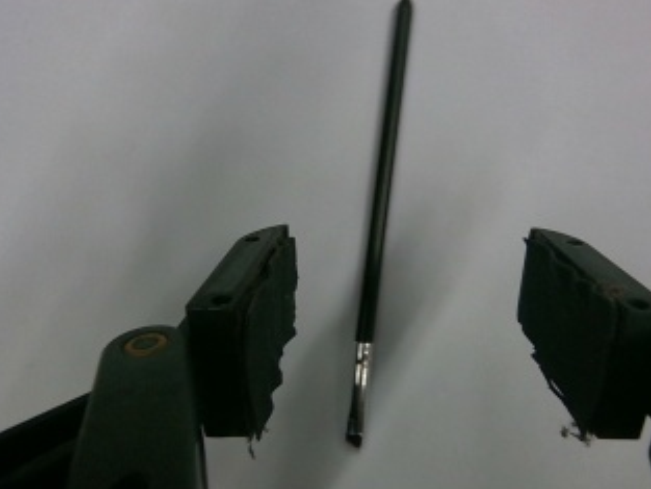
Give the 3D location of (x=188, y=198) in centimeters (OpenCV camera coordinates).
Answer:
(-4.5, -1.5, 15.5)

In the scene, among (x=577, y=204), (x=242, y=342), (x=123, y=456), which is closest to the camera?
(x=123, y=456)

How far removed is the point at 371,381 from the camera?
0.487ft

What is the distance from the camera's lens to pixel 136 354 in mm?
67

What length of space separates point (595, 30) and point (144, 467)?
0.176 meters

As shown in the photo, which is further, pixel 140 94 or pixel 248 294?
pixel 140 94

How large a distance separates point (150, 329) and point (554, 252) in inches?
2.97

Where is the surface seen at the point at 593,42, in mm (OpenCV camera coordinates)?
(91, -69, 146)

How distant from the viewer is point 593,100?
14.5cm

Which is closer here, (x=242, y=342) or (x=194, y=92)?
(x=242, y=342)

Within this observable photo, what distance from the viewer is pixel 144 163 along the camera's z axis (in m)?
0.157

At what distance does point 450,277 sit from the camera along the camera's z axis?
147mm

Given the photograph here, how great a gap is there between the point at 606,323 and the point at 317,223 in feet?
0.321

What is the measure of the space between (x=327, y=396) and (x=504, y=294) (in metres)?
0.068

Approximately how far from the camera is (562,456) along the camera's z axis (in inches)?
5.62

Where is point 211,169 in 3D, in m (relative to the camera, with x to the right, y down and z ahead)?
(-0.038, -0.025, 0.155)

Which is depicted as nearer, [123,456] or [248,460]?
[123,456]

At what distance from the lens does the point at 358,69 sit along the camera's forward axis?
15.2 centimetres

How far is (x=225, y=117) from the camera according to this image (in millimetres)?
155

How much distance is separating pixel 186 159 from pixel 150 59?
0.036 m

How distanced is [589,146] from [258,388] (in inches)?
5.26

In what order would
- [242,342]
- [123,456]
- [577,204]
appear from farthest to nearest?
[577,204], [242,342], [123,456]

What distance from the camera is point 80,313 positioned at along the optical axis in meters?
0.157
